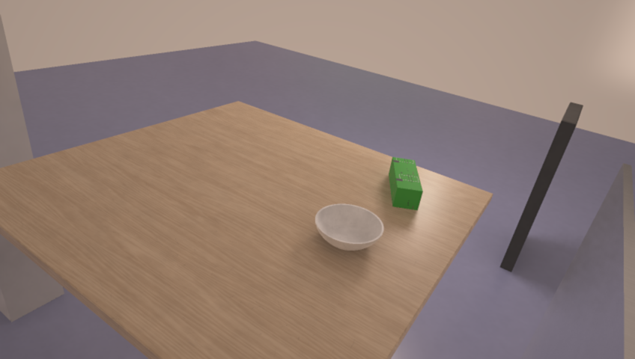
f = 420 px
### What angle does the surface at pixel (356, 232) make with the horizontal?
Roughly 1°.

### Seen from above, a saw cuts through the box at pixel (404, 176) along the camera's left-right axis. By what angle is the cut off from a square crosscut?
Roughly 2°.

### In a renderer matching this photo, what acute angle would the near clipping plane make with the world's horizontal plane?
Roughly 62°.

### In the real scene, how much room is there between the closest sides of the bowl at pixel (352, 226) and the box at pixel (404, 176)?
Roughly 143 millimetres.

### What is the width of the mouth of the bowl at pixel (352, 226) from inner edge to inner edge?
Roughly 160 millimetres.

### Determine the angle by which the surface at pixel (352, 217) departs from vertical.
Roughly 40°.

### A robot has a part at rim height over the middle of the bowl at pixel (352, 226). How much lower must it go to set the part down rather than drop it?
Roughly 43 millimetres.

